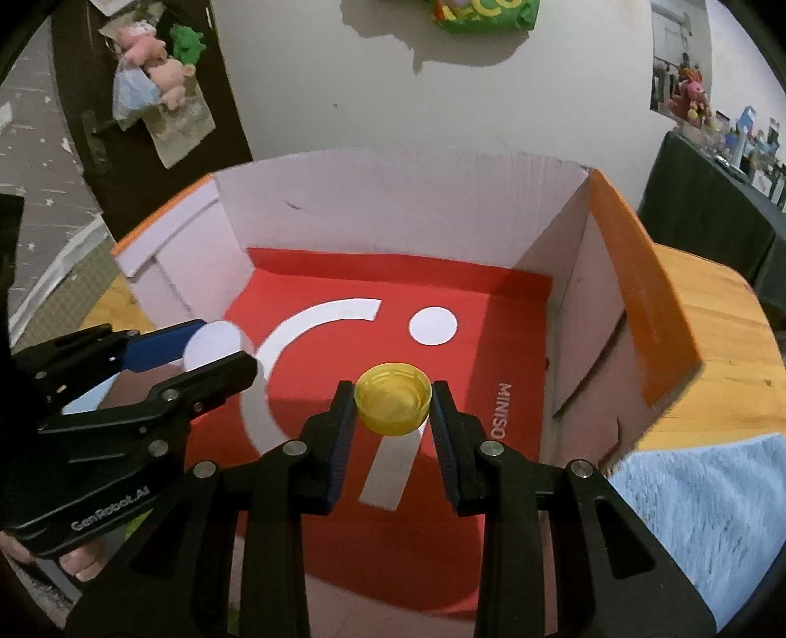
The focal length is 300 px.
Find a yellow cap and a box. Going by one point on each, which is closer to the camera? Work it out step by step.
Yellow cap: pixel (391, 393), depth ~ 11.9 cm
Box: pixel (514, 278), depth ~ 19.3 cm
Depths: 11.9 < 19.3
Closer: yellow cap
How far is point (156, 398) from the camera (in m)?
0.08
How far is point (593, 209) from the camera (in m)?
0.13
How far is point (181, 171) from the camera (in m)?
0.93
